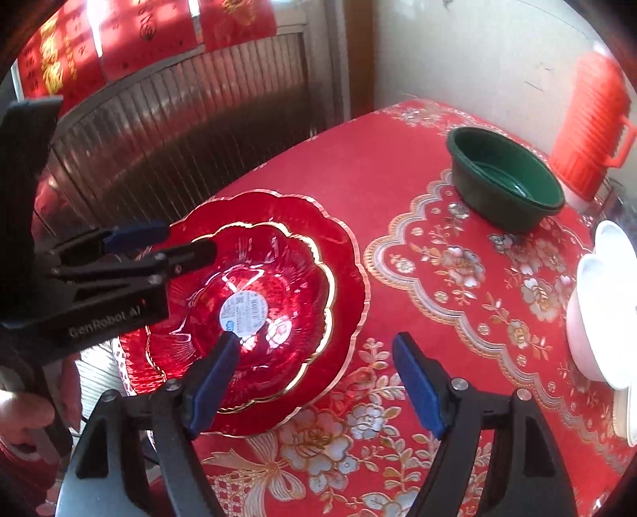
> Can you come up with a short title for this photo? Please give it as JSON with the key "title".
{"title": "Grippers Over a Festive Red Table"}
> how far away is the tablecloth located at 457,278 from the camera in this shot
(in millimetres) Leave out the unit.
202
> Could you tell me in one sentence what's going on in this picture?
Black grippers with blue pads reach over a table with a floral cloth, where shiny scalloped dishes are stacked near a dark green bowl, some white dishes and an orange-red jug.
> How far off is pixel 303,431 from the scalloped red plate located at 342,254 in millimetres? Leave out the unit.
132
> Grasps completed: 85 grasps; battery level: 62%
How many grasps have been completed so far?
85 grasps.
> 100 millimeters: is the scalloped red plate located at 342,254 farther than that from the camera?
yes
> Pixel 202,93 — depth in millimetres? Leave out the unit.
361
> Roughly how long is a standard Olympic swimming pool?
An Olympic swimming pool is 50 metres long.
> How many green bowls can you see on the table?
There is one green bowl.
